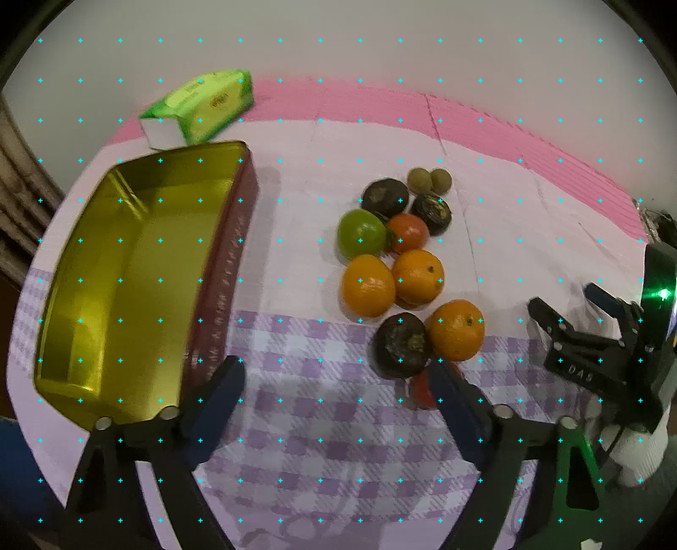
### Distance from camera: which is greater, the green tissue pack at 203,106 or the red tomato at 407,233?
The green tissue pack.

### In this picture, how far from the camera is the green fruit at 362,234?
Approx. 6.8 inches.

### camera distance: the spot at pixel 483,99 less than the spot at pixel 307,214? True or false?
False.

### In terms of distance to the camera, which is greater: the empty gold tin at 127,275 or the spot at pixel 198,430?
The empty gold tin at 127,275.

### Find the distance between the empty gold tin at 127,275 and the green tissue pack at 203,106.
Approx. 8.1 inches.

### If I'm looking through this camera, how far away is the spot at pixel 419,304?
Approx. 6.8 inches.

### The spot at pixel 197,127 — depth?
Approx. 9.1 inches.

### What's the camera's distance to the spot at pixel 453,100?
Approx. 12.9 inches.

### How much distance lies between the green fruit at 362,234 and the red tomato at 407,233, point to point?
Approx. 1.4 inches.

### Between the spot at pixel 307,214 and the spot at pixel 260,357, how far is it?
Approx. 4.8 inches.

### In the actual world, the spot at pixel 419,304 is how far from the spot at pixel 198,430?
Approx. 6.0 inches.

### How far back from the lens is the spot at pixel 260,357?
Approx. 6.5 inches.

